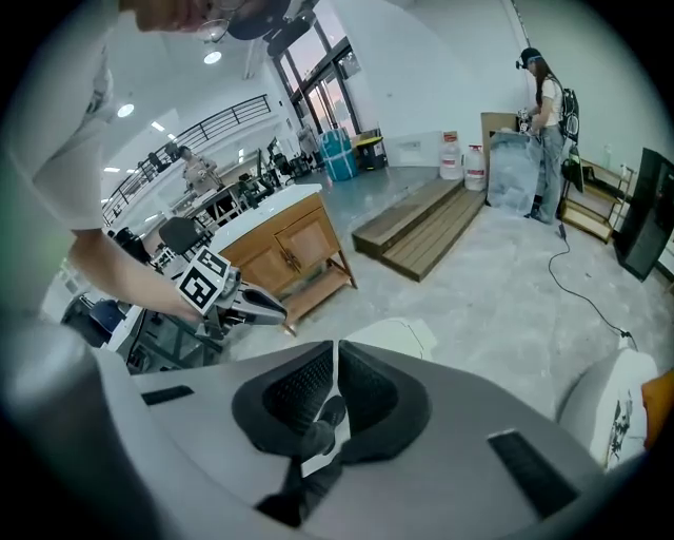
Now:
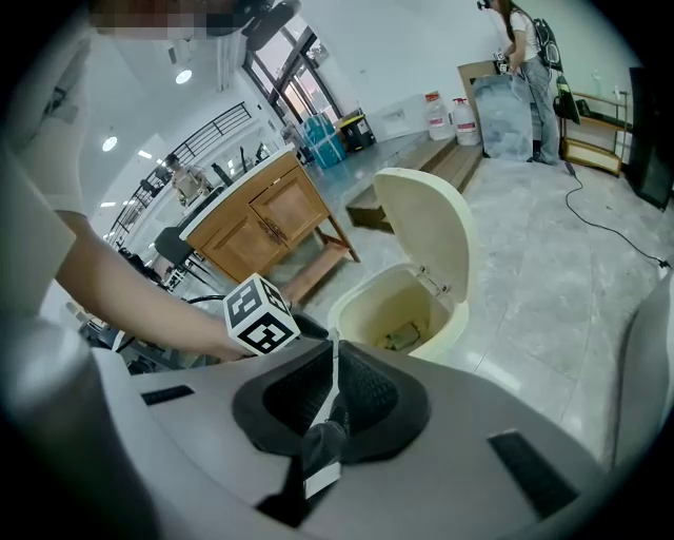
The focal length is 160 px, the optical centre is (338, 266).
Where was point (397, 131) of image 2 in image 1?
[410, 160]
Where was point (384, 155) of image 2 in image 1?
[394, 185]
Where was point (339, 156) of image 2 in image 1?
[351, 173]
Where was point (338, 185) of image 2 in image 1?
[346, 205]
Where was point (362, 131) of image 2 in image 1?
[377, 153]
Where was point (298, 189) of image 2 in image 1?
[318, 226]
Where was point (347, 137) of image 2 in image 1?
[361, 155]
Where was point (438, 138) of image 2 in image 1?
[447, 178]
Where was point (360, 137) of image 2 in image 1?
[374, 159]
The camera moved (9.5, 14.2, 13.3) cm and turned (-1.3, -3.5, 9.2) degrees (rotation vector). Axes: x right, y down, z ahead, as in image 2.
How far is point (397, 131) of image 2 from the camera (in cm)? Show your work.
Match in image 1: (410, 160)
Lens distortion: too large to triangulate
Estimated depth ≈ 193.8 cm
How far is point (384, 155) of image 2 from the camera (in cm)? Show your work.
Match in image 1: (394, 185)
Lens distortion: too large to triangulate
Estimated depth ≈ 157.8 cm
